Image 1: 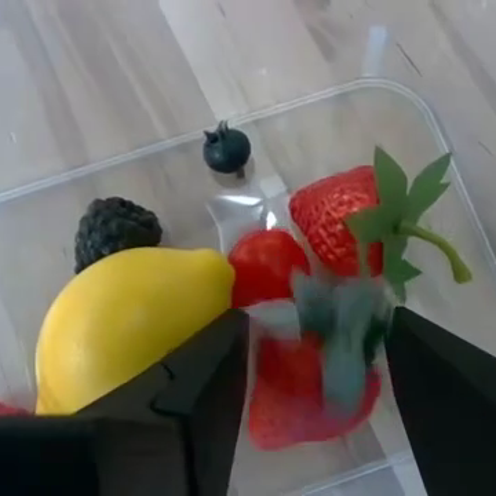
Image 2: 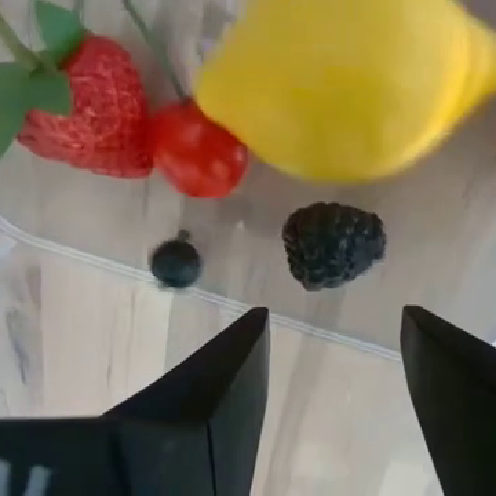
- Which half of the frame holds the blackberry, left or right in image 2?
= right
